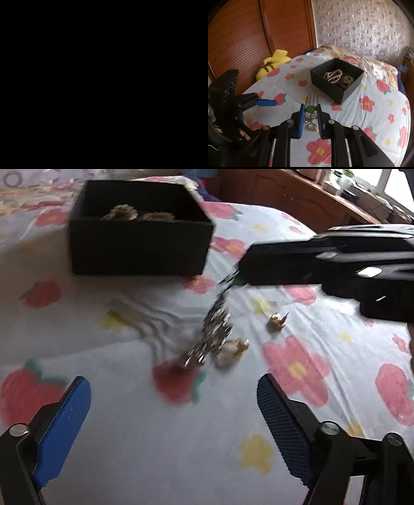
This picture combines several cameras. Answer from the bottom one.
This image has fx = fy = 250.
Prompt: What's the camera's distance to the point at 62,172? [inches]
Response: Estimated at 54.1 in.

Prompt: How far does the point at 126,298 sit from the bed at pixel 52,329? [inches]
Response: It's about 2.6 in.

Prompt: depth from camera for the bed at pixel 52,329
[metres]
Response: About 0.160 m.

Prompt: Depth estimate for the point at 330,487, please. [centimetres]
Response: About 5.4 cm.

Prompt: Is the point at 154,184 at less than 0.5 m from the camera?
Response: Yep.

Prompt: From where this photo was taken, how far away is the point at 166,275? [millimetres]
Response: About 232 mm.

